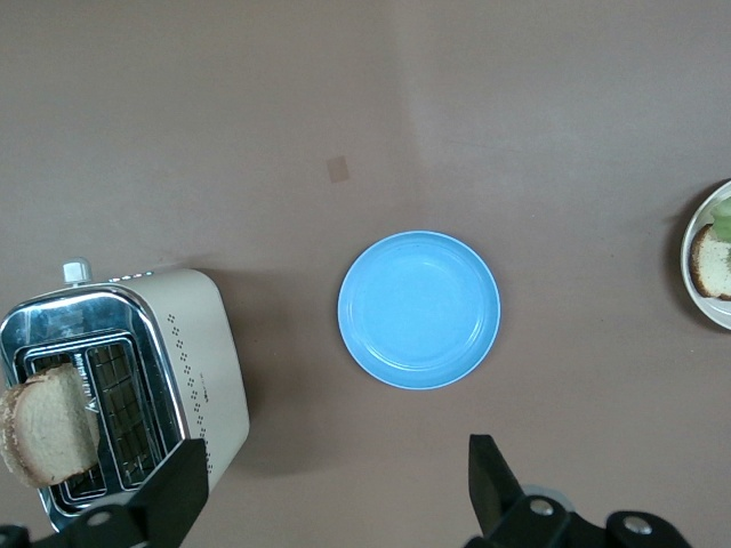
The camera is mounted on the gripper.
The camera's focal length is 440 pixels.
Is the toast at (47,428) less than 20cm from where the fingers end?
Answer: No
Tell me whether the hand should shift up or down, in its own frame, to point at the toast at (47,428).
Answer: Down
